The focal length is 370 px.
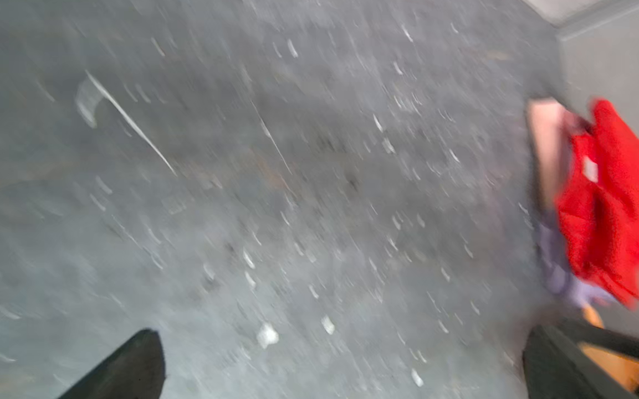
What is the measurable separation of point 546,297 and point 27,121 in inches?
22.98

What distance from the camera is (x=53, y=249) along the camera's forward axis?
218 mm

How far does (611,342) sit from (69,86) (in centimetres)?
33.1

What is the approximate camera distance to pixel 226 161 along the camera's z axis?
27.7 cm

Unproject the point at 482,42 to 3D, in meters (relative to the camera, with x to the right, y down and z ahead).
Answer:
(0.245, -0.219, 0.515)

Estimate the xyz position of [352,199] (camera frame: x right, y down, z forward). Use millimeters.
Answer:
(31, -2, 338)

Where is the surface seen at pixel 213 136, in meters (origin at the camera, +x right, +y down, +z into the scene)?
(-0.076, -0.044, 0.272)

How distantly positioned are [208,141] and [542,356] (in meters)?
0.237

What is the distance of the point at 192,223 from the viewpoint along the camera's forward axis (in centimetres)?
25.9

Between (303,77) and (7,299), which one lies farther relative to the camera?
(303,77)

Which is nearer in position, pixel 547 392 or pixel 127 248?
pixel 547 392

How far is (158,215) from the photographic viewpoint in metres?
0.248

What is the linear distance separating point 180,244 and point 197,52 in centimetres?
12.9

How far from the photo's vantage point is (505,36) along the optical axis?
55.9 centimetres

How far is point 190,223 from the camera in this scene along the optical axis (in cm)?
25.9

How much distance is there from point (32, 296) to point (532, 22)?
77.1 centimetres

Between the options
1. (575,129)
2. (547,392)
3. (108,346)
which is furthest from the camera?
(575,129)

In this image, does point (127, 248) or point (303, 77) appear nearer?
point (127, 248)

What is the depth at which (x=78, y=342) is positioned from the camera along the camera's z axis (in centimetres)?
22.2

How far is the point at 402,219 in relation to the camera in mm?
371

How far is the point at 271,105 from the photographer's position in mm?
302

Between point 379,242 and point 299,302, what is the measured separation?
96 millimetres

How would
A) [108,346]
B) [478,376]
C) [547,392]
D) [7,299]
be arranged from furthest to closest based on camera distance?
[478,376] > [108,346] > [7,299] > [547,392]
